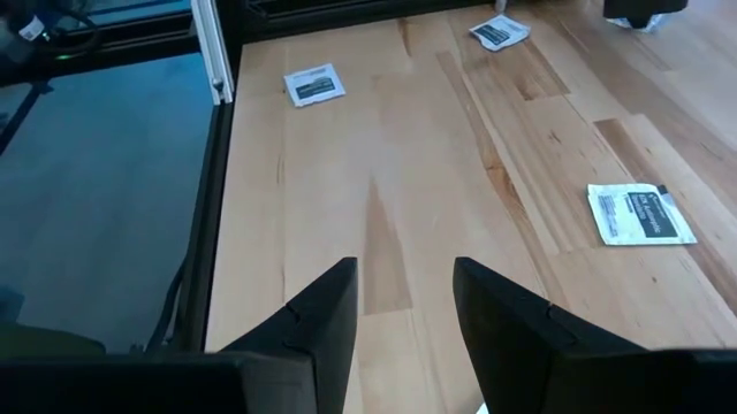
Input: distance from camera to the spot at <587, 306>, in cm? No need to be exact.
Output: About 22 cm
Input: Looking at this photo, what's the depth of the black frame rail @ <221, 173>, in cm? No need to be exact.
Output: About 31 cm
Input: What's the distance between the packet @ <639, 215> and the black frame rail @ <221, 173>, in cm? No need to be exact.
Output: About 32 cm
